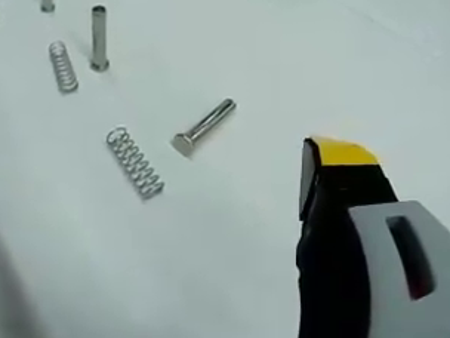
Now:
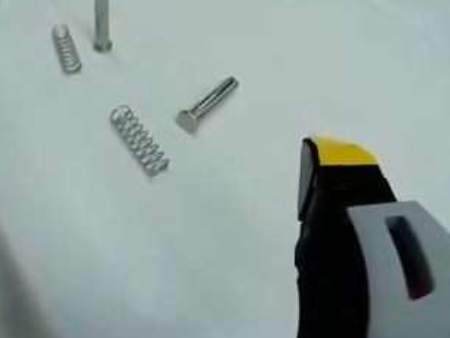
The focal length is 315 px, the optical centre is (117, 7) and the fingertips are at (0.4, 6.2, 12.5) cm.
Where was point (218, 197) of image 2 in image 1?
[213, 220]
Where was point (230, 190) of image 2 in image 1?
[225, 212]
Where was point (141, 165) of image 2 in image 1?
[136, 188]
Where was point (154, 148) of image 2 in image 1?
[149, 172]
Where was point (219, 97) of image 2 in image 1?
[216, 119]
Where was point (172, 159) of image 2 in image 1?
[167, 183]
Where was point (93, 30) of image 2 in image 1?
[91, 49]
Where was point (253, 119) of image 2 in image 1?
[251, 140]
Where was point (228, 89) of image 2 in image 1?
[226, 111]
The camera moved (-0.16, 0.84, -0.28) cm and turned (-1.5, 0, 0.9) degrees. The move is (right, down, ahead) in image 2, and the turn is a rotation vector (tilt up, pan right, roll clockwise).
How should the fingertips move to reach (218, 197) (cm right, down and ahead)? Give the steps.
In image 1: (213, 220)
Lens distortion: too large to triangulate
Depth by eye ≈ 15.6 cm
Right of the camera ≈ 6.0 cm
Down from the camera ≈ 11.4 cm
Offset = (right, down, depth) - fingertips = (6.0, 11.4, 15.6) - (0.4, 6.2, 12.5) = (5.6, 5.2, 3.1) cm
If I closed now, would that point be between the fingertips? no
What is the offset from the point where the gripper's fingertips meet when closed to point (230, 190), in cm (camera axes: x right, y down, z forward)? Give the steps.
In image 1: (225, 212)
Lens distortion: too large to triangulate
Depth by eye ≈ 15.9 cm
Right of the camera ≈ 6.9 cm
Down from the camera ≈ 11.1 cm
Offset = (right, down, depth) - fingertips = (6.9, 11.1, 15.9) - (0.4, 6.2, 12.5) = (6.5, 4.9, 3.4) cm
If I closed now, would that point be between the fingertips? no
